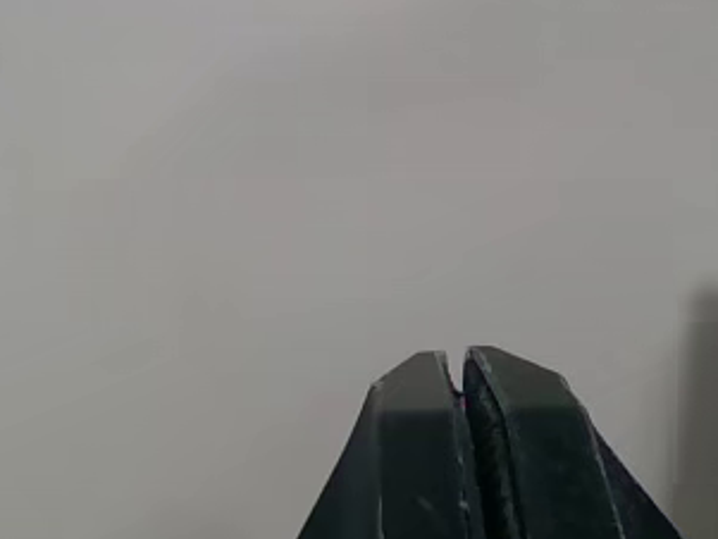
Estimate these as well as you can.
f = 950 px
What is the depth value of point [327, 502]?

7.2 cm

How much distance lies between point [382, 518] and point [626, 389], point to point?

12.6 cm

Which one is less deep in the scene, point [626, 389] or point [518, 466]?

point [518, 466]

How far into the scene is point [382, 518], counting from the camera?

6.6 cm

Does point [683, 394] fall at a range of less than 7 cm from the camera? (yes/no)

no

How far does point [554, 499] sit from point [683, 394]?

12.2 cm

Checking: how far is point [554, 499] from my camera right now?

6.7 cm

